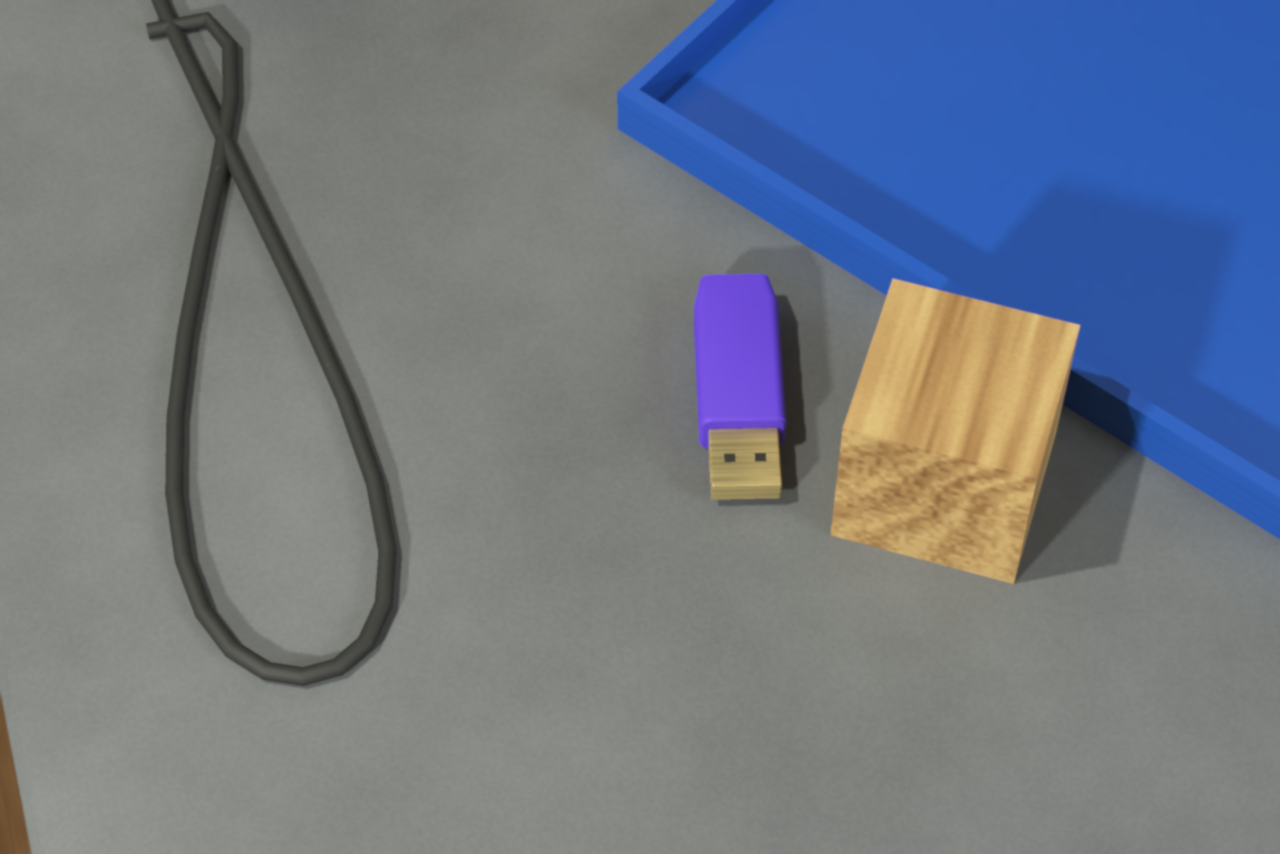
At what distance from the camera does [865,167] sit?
51.5cm

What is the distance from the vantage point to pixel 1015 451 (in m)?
0.442

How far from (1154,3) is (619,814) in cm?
20.4

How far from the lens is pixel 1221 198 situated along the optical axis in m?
0.511

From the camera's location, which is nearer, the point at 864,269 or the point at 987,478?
the point at 987,478

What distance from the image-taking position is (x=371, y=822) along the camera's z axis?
0.440 metres

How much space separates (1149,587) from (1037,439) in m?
0.040

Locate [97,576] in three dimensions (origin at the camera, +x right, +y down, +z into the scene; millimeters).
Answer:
(-92, 25, 466)

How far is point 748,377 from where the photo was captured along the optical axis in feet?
1.572

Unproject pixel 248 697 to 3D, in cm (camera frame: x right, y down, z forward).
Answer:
(-6.5, 4.5, 45.3)

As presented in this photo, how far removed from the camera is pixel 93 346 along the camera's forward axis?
0.494m

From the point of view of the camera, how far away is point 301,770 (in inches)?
17.53

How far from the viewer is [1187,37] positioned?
0.534 m

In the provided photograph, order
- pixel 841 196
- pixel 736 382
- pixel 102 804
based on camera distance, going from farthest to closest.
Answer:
pixel 841 196
pixel 736 382
pixel 102 804

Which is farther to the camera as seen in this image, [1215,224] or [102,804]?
[1215,224]

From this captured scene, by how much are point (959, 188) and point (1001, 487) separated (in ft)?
0.283

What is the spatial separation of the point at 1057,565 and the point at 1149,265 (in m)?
0.066
